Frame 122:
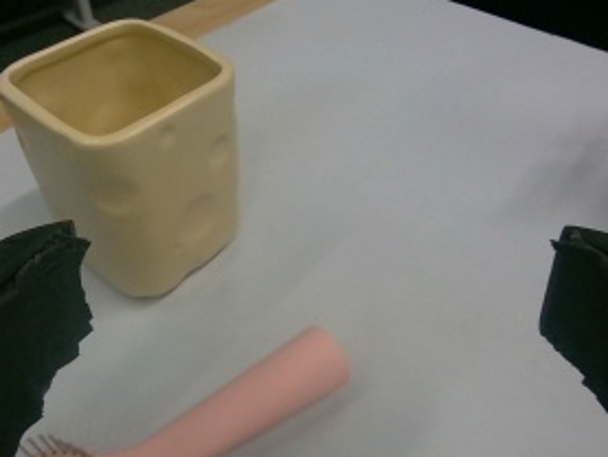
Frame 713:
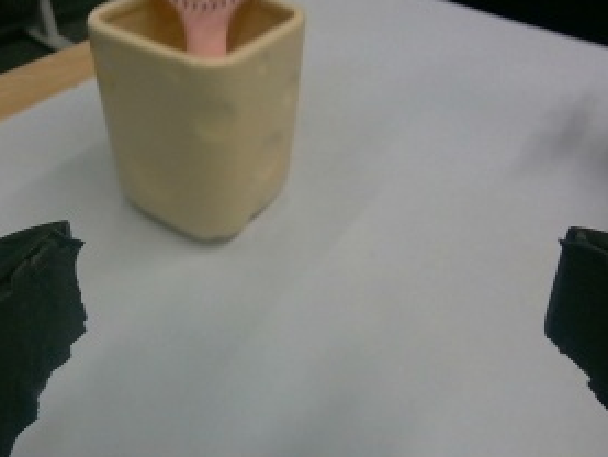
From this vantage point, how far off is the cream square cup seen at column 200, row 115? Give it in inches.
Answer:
7.9 inches
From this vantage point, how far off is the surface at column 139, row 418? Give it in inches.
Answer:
7.7 inches
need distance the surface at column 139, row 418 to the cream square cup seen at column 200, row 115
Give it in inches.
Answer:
5.2 inches
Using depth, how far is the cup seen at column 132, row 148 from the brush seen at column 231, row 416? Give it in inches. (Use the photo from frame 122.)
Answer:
4.5 inches
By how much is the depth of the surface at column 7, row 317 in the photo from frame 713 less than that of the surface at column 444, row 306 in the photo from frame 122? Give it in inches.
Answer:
8.0 inches
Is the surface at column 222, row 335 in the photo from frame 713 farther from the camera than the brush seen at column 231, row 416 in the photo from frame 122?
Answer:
yep
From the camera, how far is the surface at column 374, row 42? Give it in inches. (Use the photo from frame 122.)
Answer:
18.0 inches
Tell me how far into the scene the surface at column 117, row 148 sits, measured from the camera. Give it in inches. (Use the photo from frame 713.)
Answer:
9.6 inches
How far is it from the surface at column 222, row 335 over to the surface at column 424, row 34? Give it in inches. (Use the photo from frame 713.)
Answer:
15.8 inches
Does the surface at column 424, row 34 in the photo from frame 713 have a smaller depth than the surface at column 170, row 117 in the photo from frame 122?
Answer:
nope
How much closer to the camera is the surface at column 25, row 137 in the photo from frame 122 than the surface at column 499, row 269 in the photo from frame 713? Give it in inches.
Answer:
3.3 inches
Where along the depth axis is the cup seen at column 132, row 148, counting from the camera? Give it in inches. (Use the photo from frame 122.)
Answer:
6.9 inches
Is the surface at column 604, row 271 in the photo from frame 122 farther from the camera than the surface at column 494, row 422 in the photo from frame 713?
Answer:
nope
